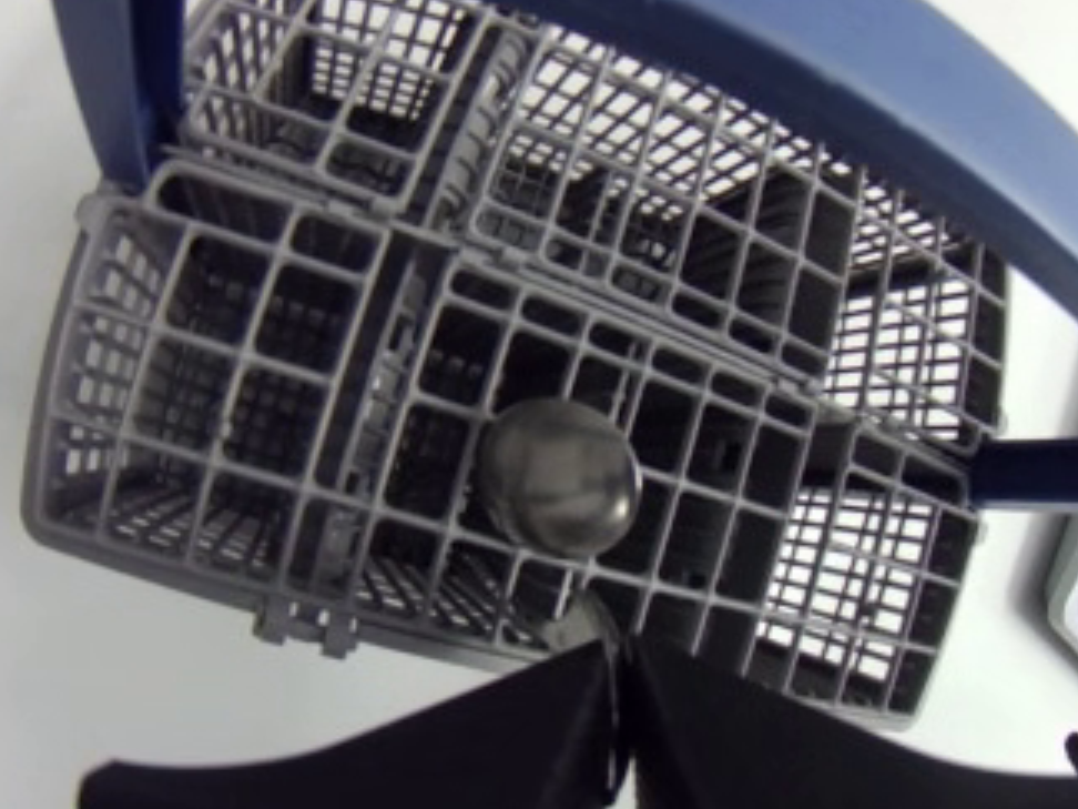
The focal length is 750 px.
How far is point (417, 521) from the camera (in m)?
0.133
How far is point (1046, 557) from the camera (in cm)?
40.0
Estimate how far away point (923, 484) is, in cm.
19.1
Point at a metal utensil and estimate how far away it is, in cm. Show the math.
Pixel: (557, 454)
Endpoints: (535, 549), (582, 407)
Span in the image = √((582 - 535)² + (549 - 407)²) = 150 px
Actual span ≈ 2.5 cm
Depth = focal length × actual span / span in the image = 750 × 2.5 / 150 = 12.5 cm
